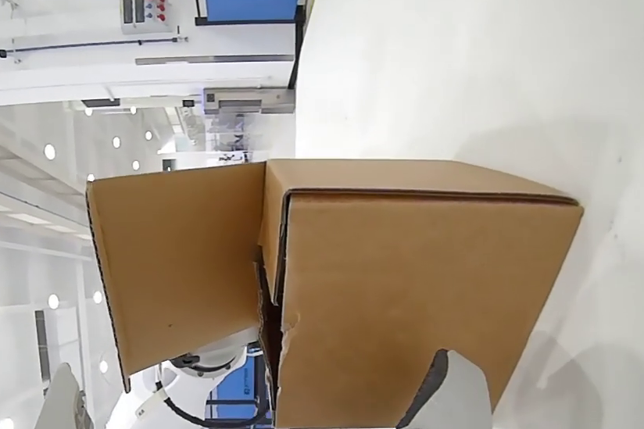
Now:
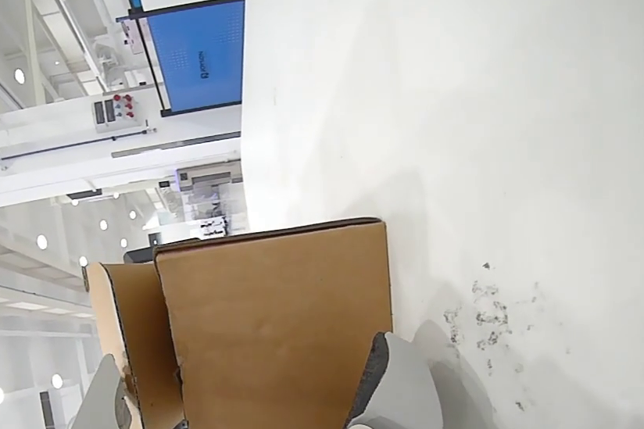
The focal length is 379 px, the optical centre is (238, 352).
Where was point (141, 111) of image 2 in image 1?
[174, 15]
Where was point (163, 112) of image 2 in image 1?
[198, 19]
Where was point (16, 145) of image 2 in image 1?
[32, 37]
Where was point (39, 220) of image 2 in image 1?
[49, 127]
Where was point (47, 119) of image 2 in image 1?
[69, 11]
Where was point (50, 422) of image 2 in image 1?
[43, 341]
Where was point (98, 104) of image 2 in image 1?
[127, 0]
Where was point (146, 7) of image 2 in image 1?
out of view
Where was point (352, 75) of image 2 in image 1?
out of view
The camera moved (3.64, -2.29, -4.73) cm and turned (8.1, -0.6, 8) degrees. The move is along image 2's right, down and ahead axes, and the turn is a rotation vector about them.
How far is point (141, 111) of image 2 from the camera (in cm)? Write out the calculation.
Same point in image 1: (174, 15)
Lens distortion: too large to triangulate
Estimated depth ~ 289.9 cm
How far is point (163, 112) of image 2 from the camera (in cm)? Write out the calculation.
Same point in image 1: (198, 19)
Lens distortion: too large to triangulate
Estimated depth ~ 289.2 cm
